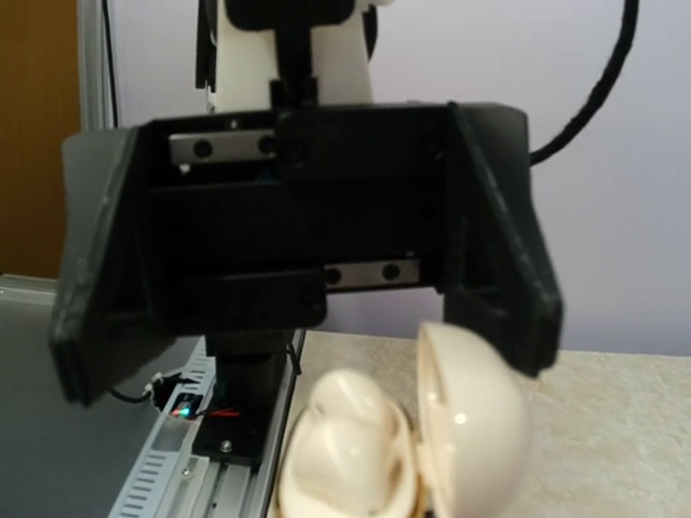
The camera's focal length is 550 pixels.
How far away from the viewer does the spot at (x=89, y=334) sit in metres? Approx. 0.095 meters.
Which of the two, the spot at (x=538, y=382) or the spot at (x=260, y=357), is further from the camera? The spot at (x=538, y=382).
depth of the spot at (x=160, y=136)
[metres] Approx. 0.159 meters.
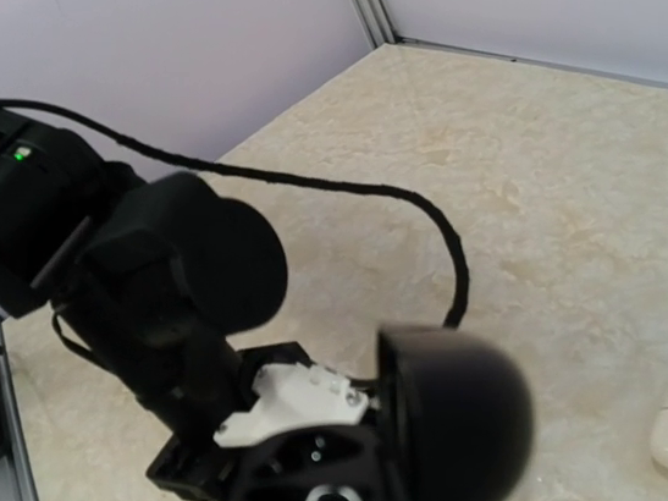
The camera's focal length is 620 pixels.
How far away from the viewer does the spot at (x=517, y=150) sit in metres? Approx. 0.600 meters.
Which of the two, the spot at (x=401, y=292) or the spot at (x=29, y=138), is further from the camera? The spot at (x=401, y=292).
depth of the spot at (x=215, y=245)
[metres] Approx. 0.249 meters.
